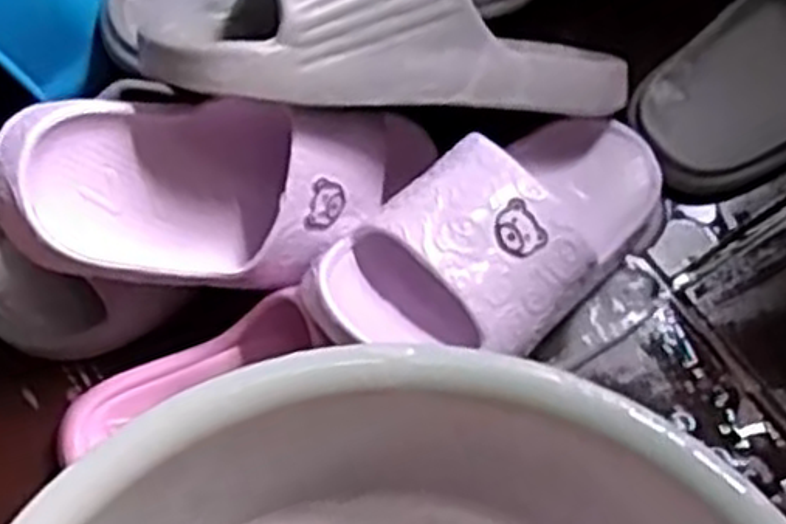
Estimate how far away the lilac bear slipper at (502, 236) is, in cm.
52.7
